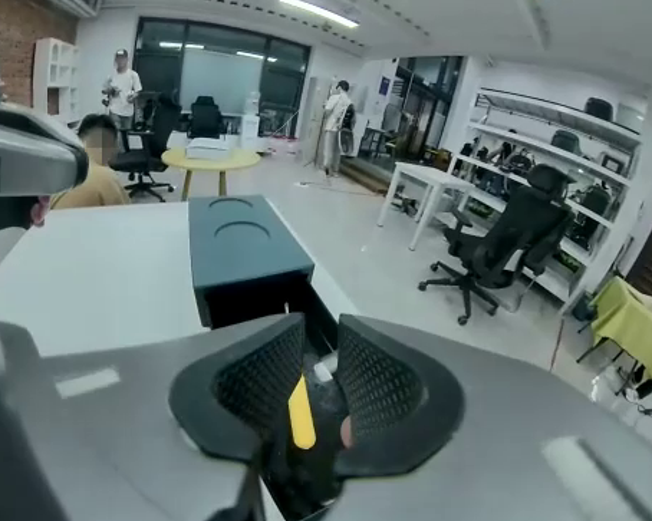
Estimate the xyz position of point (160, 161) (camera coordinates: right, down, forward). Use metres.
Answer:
(-1.646, -0.897, 1.665)

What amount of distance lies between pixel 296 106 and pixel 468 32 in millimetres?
3734

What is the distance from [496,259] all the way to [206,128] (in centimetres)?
468.9

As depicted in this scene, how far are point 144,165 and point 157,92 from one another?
9.051ft

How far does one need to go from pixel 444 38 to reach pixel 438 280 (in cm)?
385.0

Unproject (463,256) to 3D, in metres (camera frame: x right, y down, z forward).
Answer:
(0.937, 0.002, 1.363)

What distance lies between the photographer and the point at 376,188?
348.5 cm

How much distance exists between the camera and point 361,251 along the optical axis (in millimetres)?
1978

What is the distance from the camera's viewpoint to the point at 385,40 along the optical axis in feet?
9.257

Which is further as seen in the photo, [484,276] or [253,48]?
[253,48]

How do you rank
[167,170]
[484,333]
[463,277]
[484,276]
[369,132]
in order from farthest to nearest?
[369,132]
[167,170]
[463,277]
[484,333]
[484,276]

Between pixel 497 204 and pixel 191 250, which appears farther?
pixel 497 204

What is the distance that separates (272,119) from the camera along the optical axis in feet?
13.354

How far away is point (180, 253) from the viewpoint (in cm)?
34.1

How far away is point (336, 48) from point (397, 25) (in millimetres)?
1954

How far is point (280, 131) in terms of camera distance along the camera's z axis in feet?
14.105

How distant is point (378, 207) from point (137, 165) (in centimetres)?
293.4

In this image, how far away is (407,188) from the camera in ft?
11.411

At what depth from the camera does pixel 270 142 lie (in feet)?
12.908

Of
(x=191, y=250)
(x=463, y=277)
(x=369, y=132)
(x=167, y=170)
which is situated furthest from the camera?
(x=369, y=132)

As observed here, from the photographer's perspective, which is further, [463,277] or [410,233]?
[410,233]

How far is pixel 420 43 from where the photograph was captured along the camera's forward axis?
234.2 centimetres

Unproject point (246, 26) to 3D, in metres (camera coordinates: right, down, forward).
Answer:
(-1.588, -4.415, 2.528)
